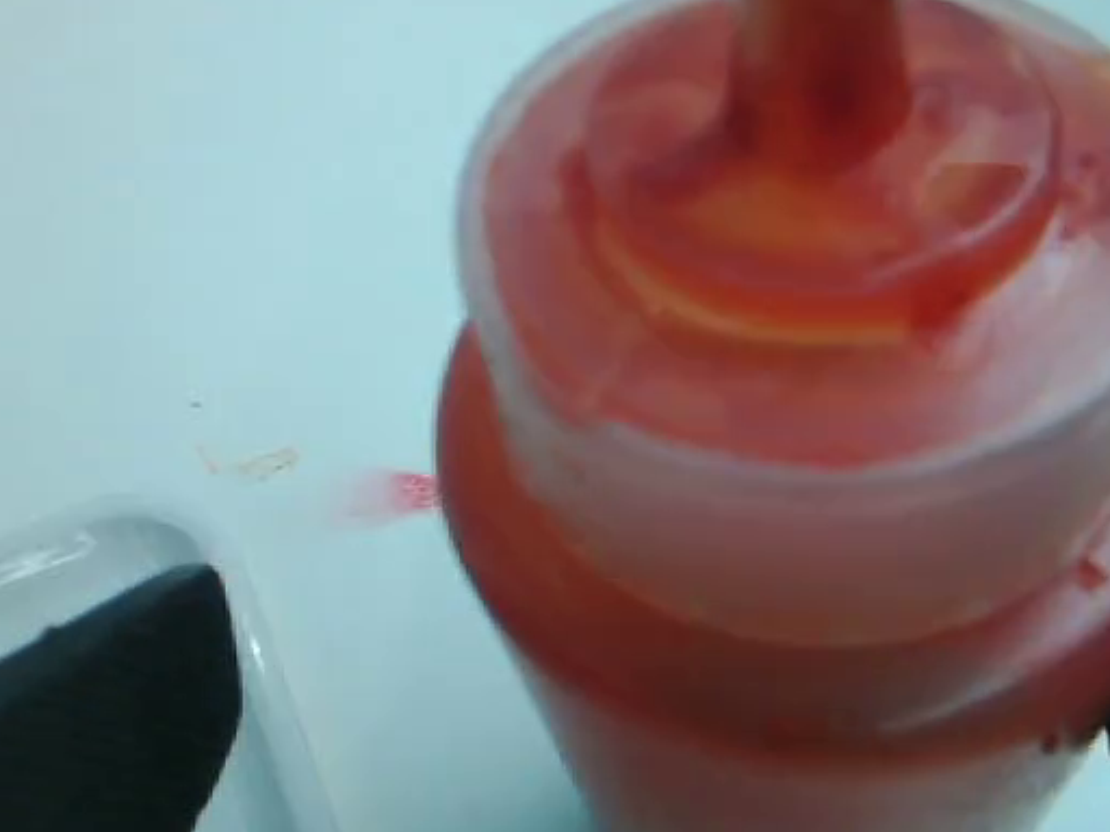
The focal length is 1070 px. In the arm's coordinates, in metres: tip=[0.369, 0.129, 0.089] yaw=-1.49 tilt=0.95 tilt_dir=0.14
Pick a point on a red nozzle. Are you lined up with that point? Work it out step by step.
Red nozzle: at (822, 31)
Where the gripper would land, going straight down: (668, 698)
Offset right in the picture ~ 0.014 m
Offset up in the picture ~ 0.019 m
Picture right, in the arm's axes = (cos(yaw), sin(yaw)) = (cos(-1.49), sin(-1.49)) = (0.081, -0.997)
Picture up, in the arm's axes = (-sin(yaw), cos(yaw)) = (0.997, 0.081)
Move = offset right * picture right + offset up * picture up = 0.014 * (0.081, -0.997) + 0.019 * (0.997, 0.081) = (0.020, -0.012) m
Goal = tip + move = (0.369, 0.129) + (0.020, -0.012) = (0.389, 0.117) m
Distance to move = sqrt(0.020**2 + (-0.012)**2) = 0.023 m
Lined up (within 0.02 m)? 0.023 >= 0.02, so no
